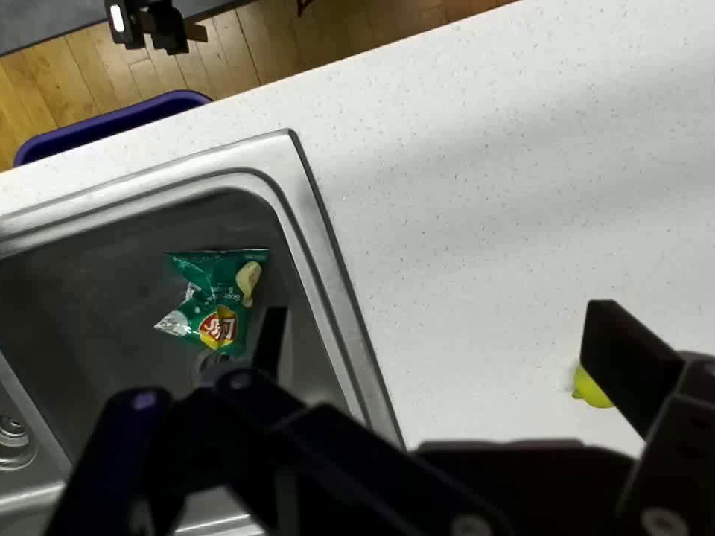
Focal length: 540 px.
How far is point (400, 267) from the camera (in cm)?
57.1
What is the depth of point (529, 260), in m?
0.566
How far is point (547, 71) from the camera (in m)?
0.494
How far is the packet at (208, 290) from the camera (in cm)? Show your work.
Actual span ≈ 11.7 cm
Edges: (194, 343), (219, 250)
Span in the image = √((219 − 194)² + (343 − 250)²) = 96 px
Depth = focal length × actual span ÷ span in the image = 540 × 11.7 ÷ 96 = 65.8 cm
